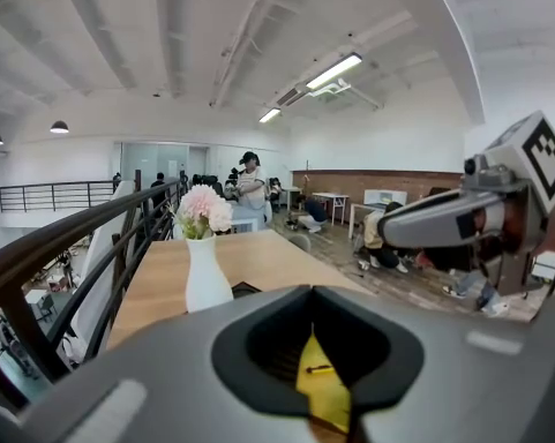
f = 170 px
the spot at pixel x=163, y=132 to the spot at pixel x=193, y=73 depth separation:
1.5 metres
farther item, the spot at pixel x=397, y=149 vs the spot at pixel x=235, y=107:
the spot at pixel x=235, y=107
nearer item, the spot at pixel x=324, y=147 vs the spot at pixel x=399, y=157:
the spot at pixel x=399, y=157
